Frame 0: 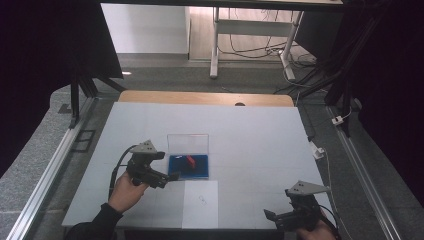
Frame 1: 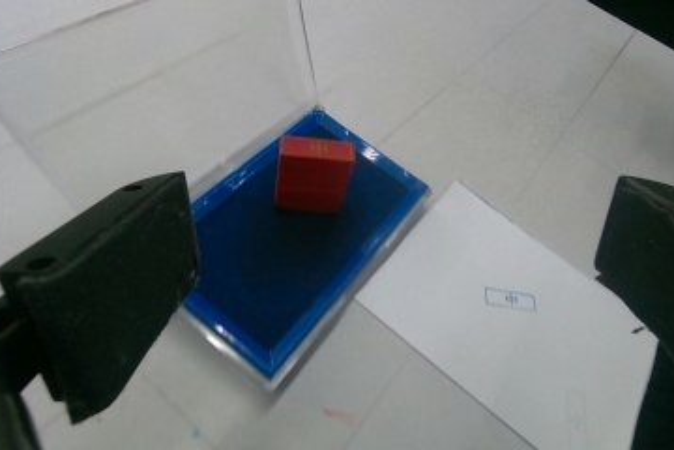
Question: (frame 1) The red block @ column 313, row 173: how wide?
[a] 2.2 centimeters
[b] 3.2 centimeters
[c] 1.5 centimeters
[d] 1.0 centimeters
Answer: b

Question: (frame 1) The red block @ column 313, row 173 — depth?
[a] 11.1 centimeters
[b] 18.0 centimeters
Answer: b

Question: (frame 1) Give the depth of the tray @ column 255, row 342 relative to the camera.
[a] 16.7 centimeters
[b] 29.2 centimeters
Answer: a

